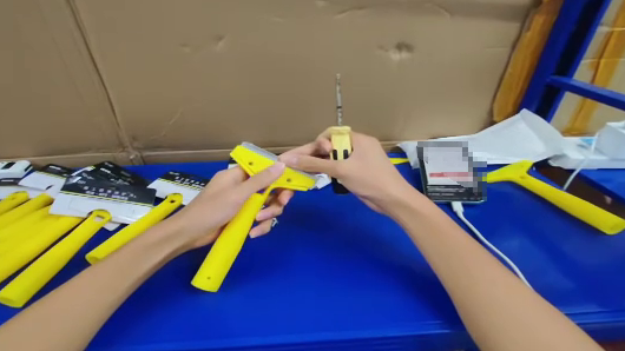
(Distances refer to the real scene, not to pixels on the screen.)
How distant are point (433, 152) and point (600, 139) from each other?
261 mm

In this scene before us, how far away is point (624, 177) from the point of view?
0.649 meters

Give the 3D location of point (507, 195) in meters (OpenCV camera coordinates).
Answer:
(0.295, 0.039, 0.596)

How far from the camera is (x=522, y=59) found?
22.81 inches

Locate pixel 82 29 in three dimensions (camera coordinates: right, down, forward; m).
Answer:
(-0.311, -0.260, 0.461)

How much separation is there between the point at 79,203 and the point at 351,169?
34.7 cm

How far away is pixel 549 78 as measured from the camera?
587 millimetres

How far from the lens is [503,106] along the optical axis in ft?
2.125

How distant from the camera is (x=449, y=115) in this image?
67.0 centimetres

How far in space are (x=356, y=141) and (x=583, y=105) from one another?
20.22 inches

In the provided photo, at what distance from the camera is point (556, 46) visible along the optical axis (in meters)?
0.548

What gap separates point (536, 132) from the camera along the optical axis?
0.640 m

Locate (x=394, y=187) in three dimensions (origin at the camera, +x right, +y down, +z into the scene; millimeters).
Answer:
(81, 14, 383)

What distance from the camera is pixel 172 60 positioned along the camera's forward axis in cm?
49.2

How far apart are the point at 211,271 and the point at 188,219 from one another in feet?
0.237

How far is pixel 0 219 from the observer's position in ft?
1.508
